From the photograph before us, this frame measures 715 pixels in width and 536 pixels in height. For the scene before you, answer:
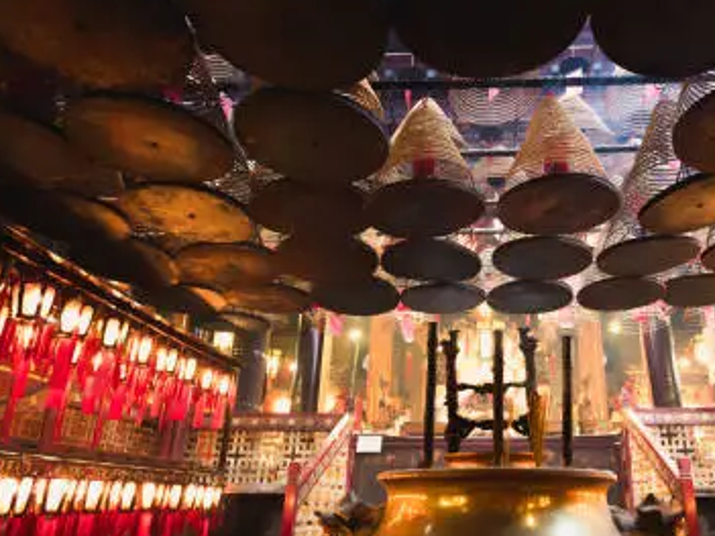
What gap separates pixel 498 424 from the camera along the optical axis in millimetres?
1464

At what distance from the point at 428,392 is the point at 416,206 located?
9.06 ft

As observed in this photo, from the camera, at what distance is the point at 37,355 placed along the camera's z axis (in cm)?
558

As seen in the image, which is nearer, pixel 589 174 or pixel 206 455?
pixel 589 174

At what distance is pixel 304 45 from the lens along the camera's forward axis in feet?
9.26

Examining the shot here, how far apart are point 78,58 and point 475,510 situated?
10.5 feet

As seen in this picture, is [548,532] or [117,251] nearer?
[548,532]

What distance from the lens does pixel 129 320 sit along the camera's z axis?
6.36 meters

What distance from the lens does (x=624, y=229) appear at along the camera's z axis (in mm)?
5218

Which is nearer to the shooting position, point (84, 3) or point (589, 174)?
point (84, 3)

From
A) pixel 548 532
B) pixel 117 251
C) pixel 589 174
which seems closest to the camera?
pixel 548 532

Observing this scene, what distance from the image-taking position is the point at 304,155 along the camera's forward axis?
3.74 m

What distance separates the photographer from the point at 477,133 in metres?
7.85

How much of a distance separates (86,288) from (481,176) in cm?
476

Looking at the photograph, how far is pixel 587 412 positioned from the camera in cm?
1364

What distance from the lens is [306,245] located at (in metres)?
4.93

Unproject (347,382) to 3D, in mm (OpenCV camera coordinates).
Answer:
(-170, 3968, 17899)

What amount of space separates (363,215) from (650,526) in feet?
11.4

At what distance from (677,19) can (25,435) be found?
10452 mm

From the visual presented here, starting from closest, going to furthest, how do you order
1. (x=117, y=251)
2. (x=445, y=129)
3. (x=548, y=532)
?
(x=548, y=532) → (x=445, y=129) → (x=117, y=251)

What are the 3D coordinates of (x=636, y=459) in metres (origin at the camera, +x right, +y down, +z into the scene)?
(4.23, 2.91, 6.89)

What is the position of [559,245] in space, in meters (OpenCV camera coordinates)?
(2.01, -0.23, 4.76)

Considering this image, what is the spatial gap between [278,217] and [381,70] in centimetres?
423
